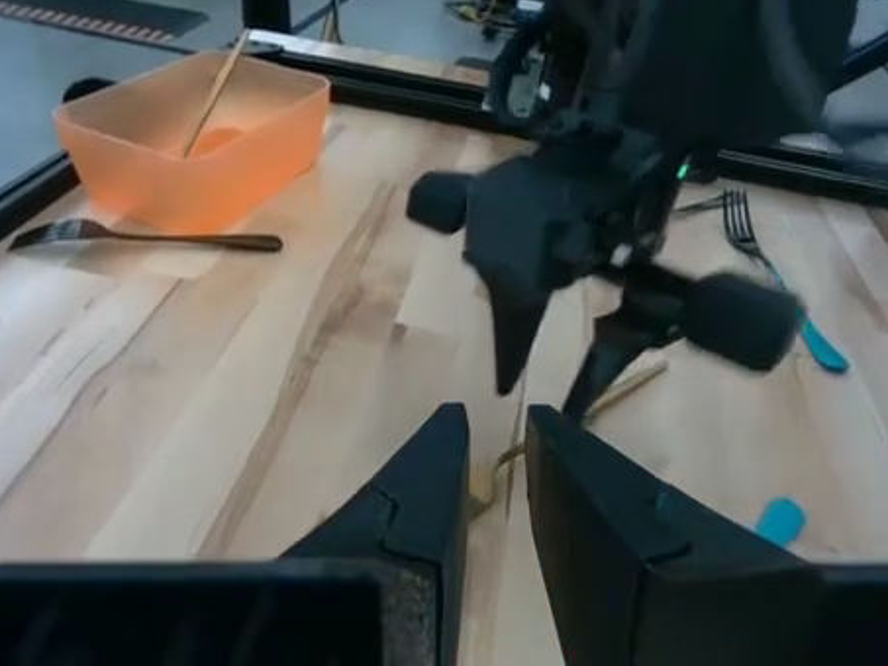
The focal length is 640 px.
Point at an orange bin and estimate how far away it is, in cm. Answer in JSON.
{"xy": [214, 183], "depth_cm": 43.7}
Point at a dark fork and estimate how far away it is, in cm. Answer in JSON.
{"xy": [738, 224], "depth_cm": 55.7}
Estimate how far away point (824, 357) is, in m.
0.427
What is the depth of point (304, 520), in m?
0.291
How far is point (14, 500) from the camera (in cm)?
28.1
